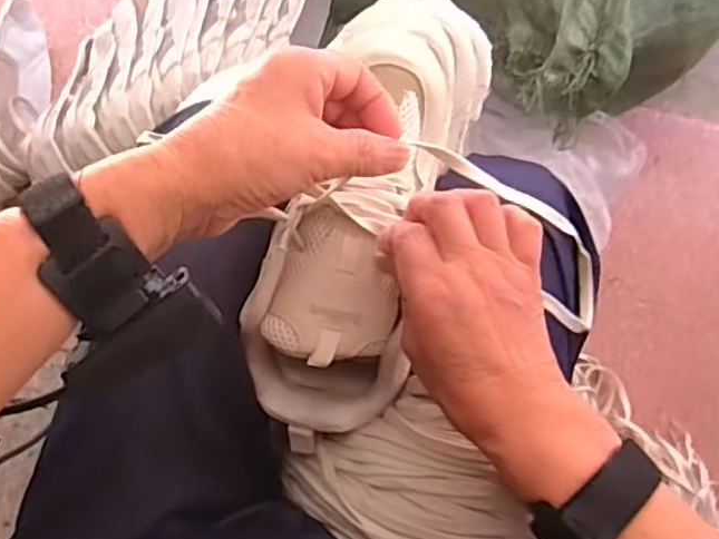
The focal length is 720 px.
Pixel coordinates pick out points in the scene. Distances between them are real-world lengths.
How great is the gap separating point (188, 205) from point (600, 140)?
2.143 feet

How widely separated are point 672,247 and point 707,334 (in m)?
0.117

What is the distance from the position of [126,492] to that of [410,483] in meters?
0.161

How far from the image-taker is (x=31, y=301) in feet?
0.852

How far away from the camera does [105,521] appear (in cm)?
39.7

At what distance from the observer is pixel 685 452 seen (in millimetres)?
886

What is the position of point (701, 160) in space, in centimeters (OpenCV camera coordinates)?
(44.7, -14.2, 96.1)

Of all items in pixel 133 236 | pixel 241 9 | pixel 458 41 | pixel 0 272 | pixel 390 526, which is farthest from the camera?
pixel 241 9

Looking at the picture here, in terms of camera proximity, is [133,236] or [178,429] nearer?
[133,236]

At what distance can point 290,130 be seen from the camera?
11.54 inches

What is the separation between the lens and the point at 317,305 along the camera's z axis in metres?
0.386

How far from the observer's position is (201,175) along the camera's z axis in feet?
0.923

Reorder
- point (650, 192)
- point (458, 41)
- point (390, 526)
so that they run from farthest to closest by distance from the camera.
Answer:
point (650, 192) > point (458, 41) > point (390, 526)

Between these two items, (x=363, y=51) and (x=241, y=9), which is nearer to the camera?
(x=363, y=51)

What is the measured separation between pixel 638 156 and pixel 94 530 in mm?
689

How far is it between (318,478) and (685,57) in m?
0.621

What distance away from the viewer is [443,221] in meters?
0.344

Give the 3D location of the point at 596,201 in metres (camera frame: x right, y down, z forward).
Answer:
(0.272, -0.079, 0.838)

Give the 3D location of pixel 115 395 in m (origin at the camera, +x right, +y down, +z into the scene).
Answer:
(-0.136, 0.071, 0.393)

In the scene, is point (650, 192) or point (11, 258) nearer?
point (11, 258)

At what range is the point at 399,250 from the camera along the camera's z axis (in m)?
0.346

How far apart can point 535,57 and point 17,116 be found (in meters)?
0.612

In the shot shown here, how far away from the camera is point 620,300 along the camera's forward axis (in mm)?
932
